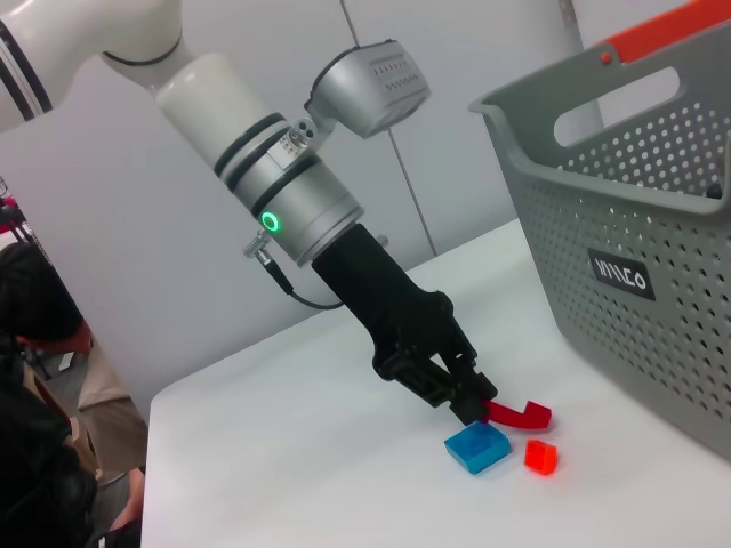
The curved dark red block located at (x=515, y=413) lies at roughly 464 millimeters from the camera.
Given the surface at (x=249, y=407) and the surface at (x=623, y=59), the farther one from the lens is the surface at (x=249, y=407).
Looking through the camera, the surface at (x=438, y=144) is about 829 millimeters away.
